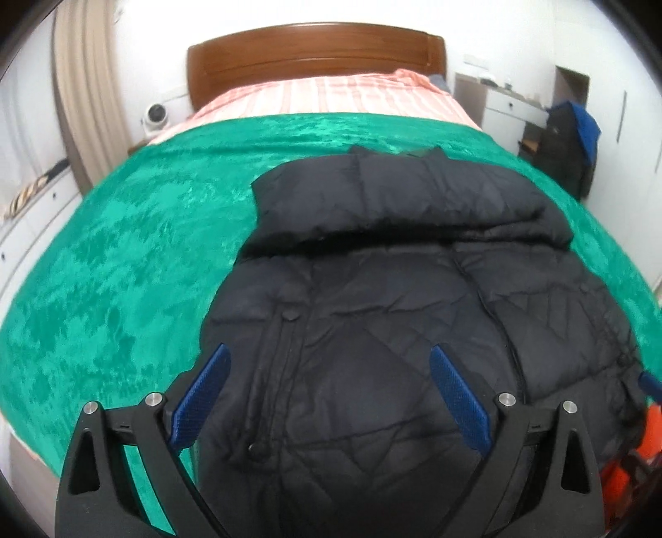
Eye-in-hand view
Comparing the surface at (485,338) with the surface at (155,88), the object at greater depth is the surface at (155,88).
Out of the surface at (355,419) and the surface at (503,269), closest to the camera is the surface at (355,419).
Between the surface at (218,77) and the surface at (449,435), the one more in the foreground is the surface at (449,435).
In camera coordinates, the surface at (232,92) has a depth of 1335 mm.
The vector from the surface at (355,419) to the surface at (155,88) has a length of 2460 mm.
